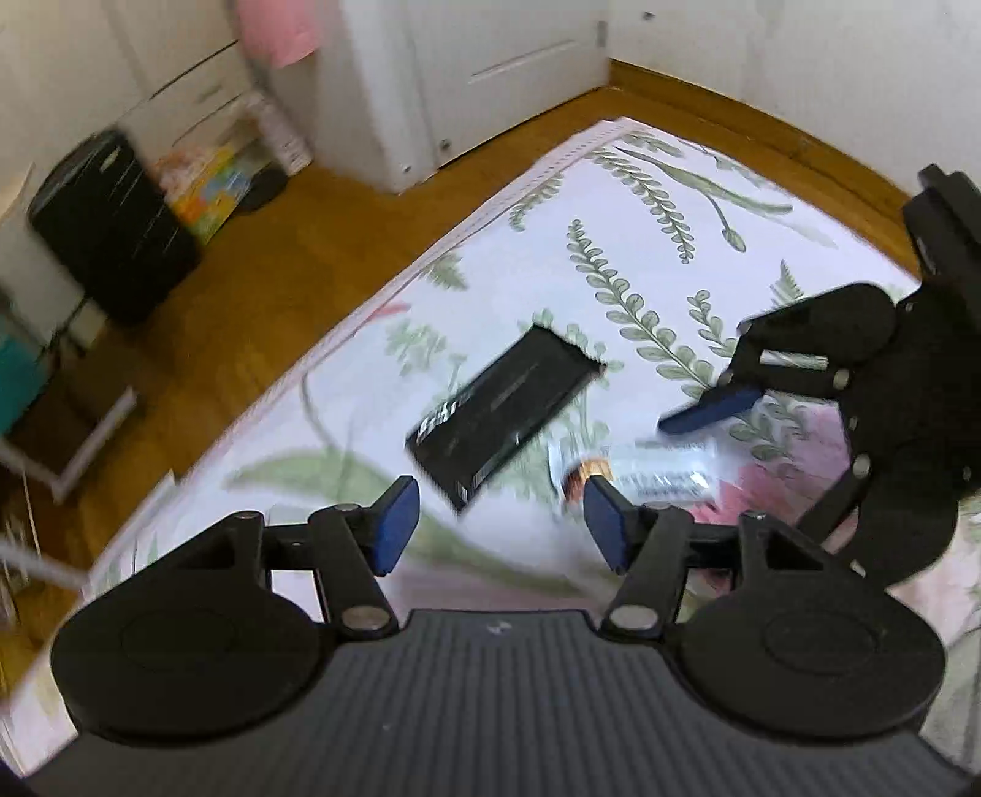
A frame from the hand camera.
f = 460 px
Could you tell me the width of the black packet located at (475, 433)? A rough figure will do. 52 millimeters
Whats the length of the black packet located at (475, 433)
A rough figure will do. 121 millimeters
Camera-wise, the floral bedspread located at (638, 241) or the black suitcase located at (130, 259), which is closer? The floral bedspread
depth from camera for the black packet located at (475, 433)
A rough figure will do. 270 millimeters
